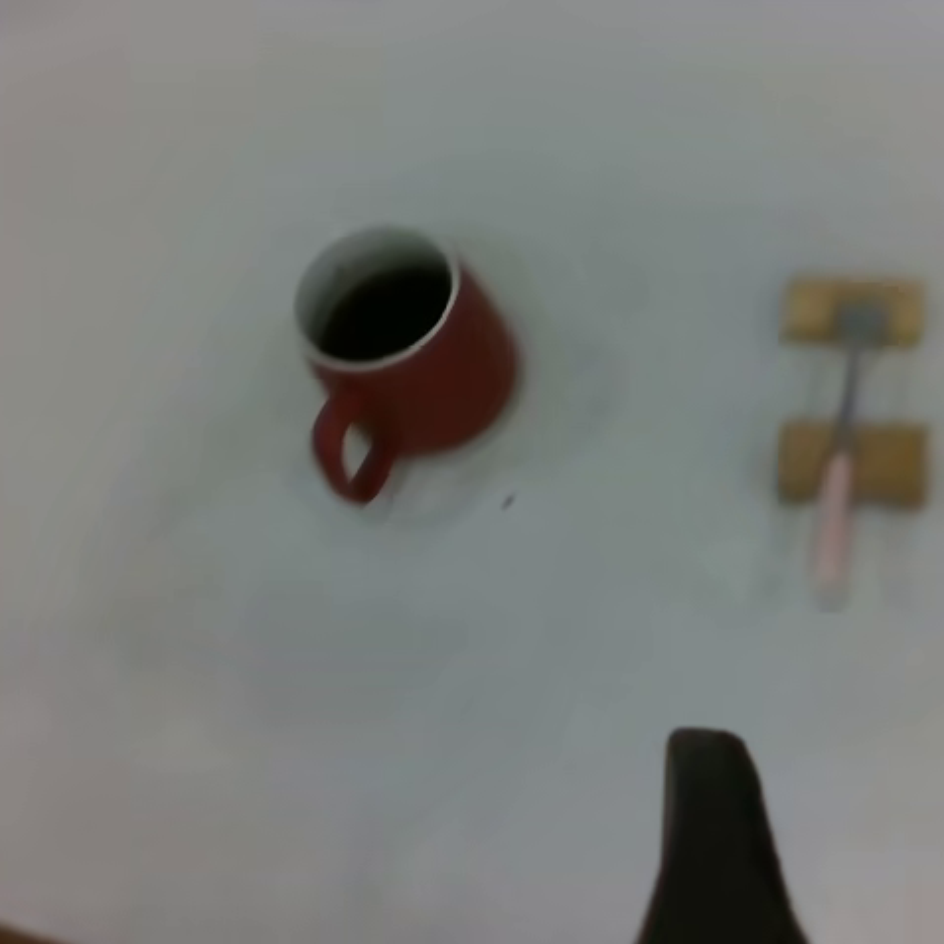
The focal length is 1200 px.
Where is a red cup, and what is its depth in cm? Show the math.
Location: (415, 364)
Opposite edges: (325, 250), (447, 452)
Size in the image = sqrt((447 - 325)^2 + (452 - 250)^2) = 236 px
Real size ≈ 10.8 cm
Distance from the camera = focal length * real size / size in the image = 1200 * 10.8 / 236 = 54.9 cm
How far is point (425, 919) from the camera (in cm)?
49.0
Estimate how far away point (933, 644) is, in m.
0.481
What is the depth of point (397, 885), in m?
0.499
